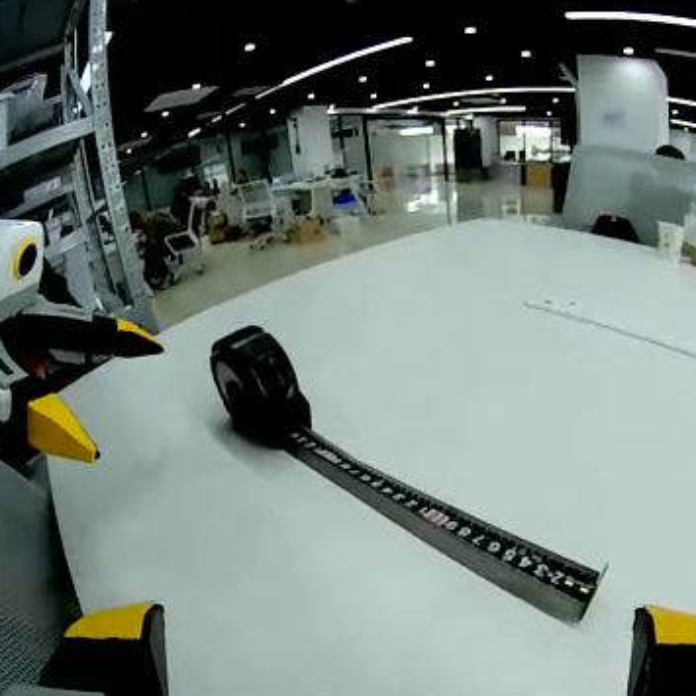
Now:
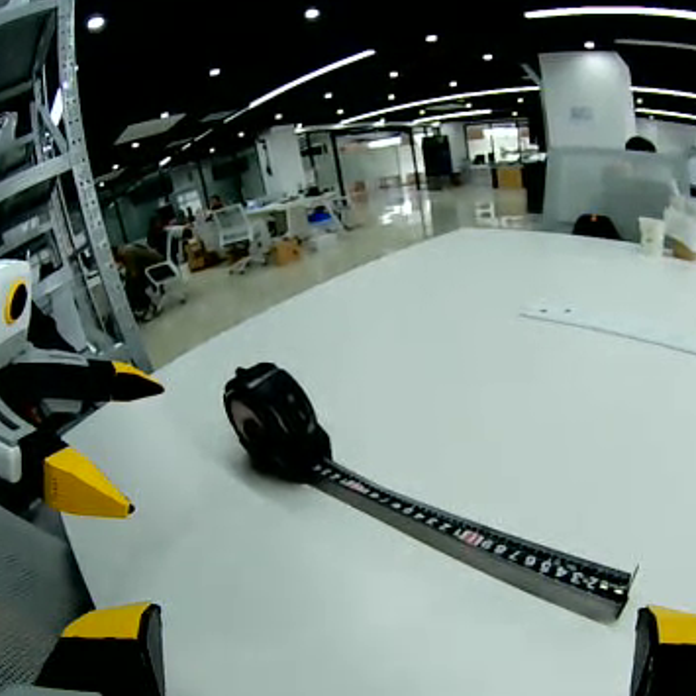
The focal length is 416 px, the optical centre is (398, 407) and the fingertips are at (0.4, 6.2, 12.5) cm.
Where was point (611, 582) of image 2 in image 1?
[578, 579]
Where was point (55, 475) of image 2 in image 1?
[36, 418]
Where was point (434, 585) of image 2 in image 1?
[392, 562]
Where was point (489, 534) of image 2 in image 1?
[455, 515]
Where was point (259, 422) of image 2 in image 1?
[240, 384]
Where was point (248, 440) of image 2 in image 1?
[230, 402]
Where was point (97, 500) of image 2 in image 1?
[68, 444]
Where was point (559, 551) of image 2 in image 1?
[526, 541]
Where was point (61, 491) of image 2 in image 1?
[39, 432]
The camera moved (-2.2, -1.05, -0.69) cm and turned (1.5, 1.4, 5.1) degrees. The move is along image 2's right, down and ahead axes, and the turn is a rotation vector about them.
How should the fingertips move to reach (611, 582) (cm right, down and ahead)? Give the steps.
Same point in image 1: (578, 579)
Lens distortion: too large to triangulate
Depth ≈ 19.4 cm
Right of the camera ≈ 11.8 cm
Down from the camera ≈ 9.7 cm
From the fingertips = (right, down, depth) − fingertips = (11.8, 9.7, 19.4) − (0.4, 6.2, 12.5) = (11.4, 3.5, 6.9) cm
Would the fingertips close on that exact spot? no
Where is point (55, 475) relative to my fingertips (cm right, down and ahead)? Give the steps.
Same point in image 1: (36, 418)
Lens distortion: too large to triangulate
Depth ≈ 13.8 cm
Right of the camera ≈ -15.4 cm
Down from the camera ≈ 3.0 cm
From the fingertips = (right, down, depth) − fingertips = (-15.4, 3.0, 13.8) − (0.4, 6.2, 12.5) = (-15.8, -3.2, 1.3) cm
Would the fingertips close on that exact spot? no
